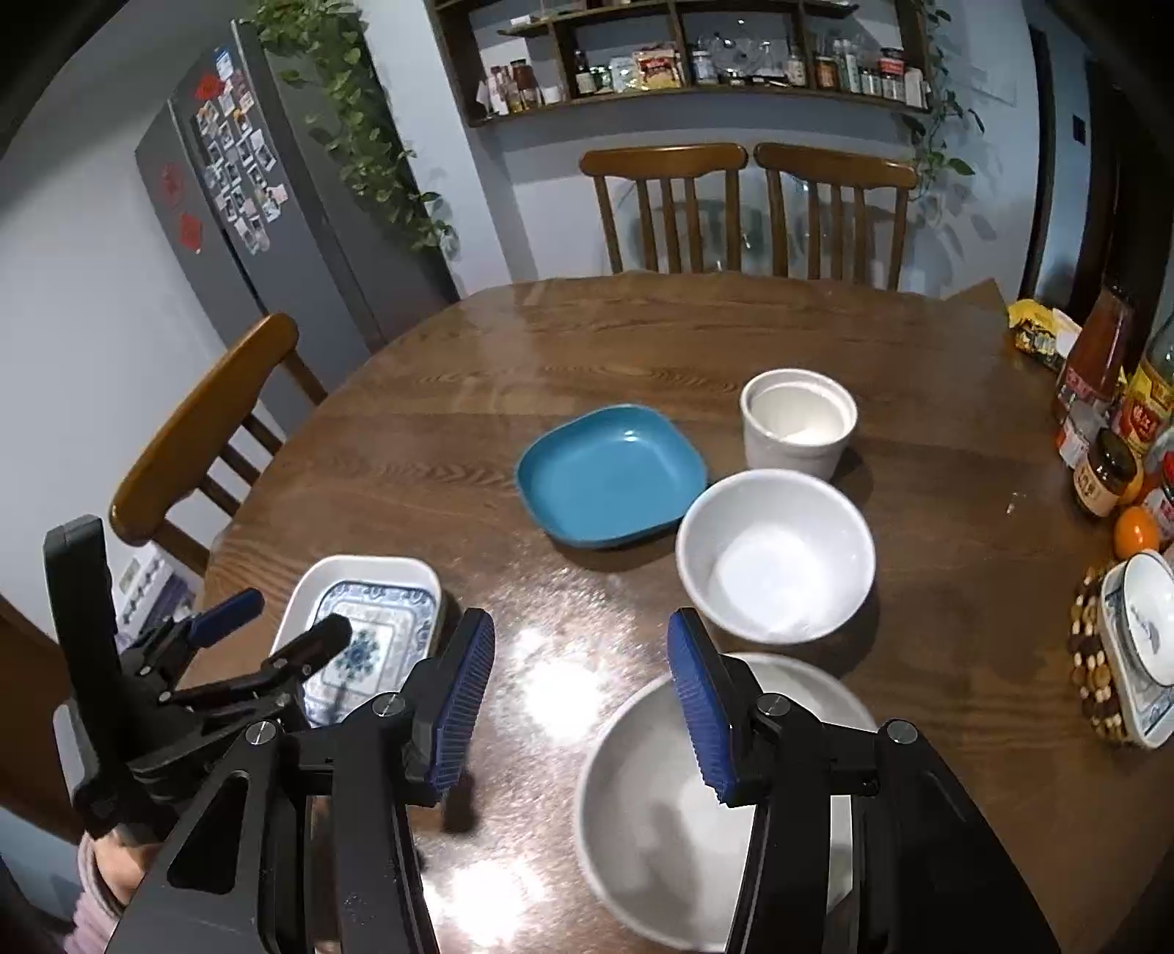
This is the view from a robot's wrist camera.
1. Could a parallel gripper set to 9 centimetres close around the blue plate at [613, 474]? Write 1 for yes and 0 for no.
0
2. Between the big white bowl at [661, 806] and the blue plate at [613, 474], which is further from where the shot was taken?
the blue plate
